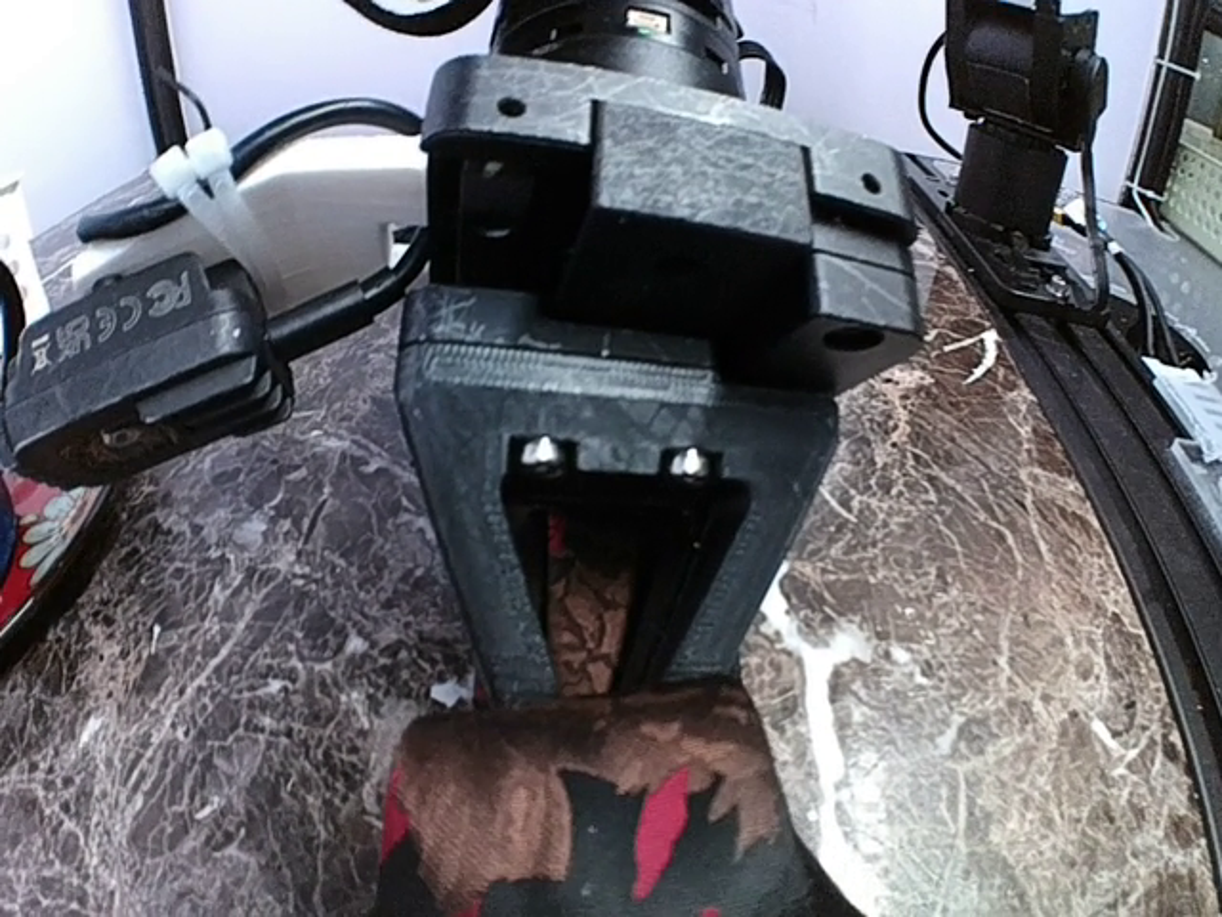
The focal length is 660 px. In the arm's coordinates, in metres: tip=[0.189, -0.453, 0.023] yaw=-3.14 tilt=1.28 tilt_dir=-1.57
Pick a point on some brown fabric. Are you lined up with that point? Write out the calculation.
Brown fabric: pixel (482, 793)
Spot straight below the gripper: (609, 840)
Offset right in the picture: about -0.015 m
Offset up in the picture: about -0.009 m, ignoring height (the point only appears above the landing spot because of the viewpoint)
Picture right, in the arm's axes = (cos(yaw), sin(yaw)) = (cos(-3.14), sin(-3.14)) = (-1.000, -0.002)
Picture up, in the arm's axes = (-sin(yaw), cos(yaw)) = (0.002, -1.000)
Move = offset right * picture right + offset up * picture up = -0.015 * (-1.000, -0.002) + (-0.009) * (0.002, -1.000) = (0.015, 0.009) m
New position = tip + move = (0.189, -0.453) + (0.015, 0.009) = (0.204, -0.444) m
Length of the move = sqrt(0.015^2 + 0.009^2) = 0.017 m
Lined up (within 0.02 m)? 0.017 < 0.02, so yes
